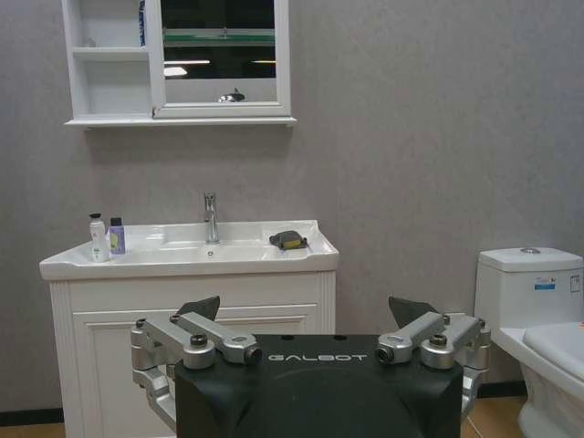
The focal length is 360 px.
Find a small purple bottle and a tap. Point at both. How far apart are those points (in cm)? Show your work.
Small purple bottle: pixel (116, 228), depth ≈ 110.2 cm
Tap: pixel (210, 196), depth ≈ 121.0 cm
Gap in the image plane ≈ 29.0 cm
Depth gap = 121.0 − 110.2 = 10.8 cm
Total distance = √(gap in the image plane² + depth gap²) = √(29.0² + 10.8²) = 30.9 cm
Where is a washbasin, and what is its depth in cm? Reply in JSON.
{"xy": [161, 250], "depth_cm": 119.5}
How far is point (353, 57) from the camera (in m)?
1.244
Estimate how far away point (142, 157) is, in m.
1.256
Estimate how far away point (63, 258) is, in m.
0.930
